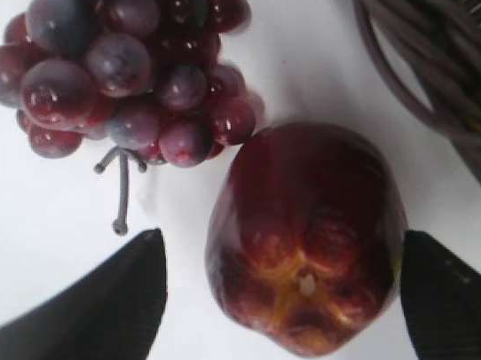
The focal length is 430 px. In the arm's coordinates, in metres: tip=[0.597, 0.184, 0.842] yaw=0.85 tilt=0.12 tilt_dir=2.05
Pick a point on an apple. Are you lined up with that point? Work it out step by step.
Apple: at (305, 234)
Spot straight below the gripper: (284, 264)
Error right in the image ≈ 0.004 m
Error up in the image ≈ 0.013 m
Image right, in the arm's axes = (cos(yaw), sin(yaw)) = (cos(0.85), sin(0.85)) = (0.660, 0.751)
Image up, in the arm's axes = (-sin(yaw), cos(yaw)) = (-0.751, 0.660)
Move = error right * image right + error up * image up = 0.004 * (0.660, 0.751) + 0.013 * (-0.751, 0.660) = (-0.007, 0.012) m
New position = tip + move = (0.597, 0.184) + (-0.007, 0.012) = (0.590, 0.196) m
Length of the move = sqrt((-0.007)^2 + 0.012^2) = 0.014 m
Lined up (within 0.02 m)? 0.014 < 0.02, so yes
